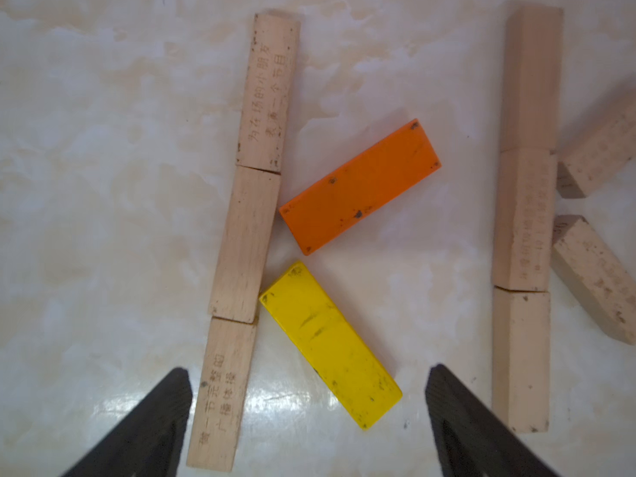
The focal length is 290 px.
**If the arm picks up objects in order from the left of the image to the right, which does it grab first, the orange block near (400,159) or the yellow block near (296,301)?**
the yellow block

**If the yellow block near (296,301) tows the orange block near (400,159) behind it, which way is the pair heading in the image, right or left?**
left

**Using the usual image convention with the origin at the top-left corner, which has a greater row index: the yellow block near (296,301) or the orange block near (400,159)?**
the yellow block

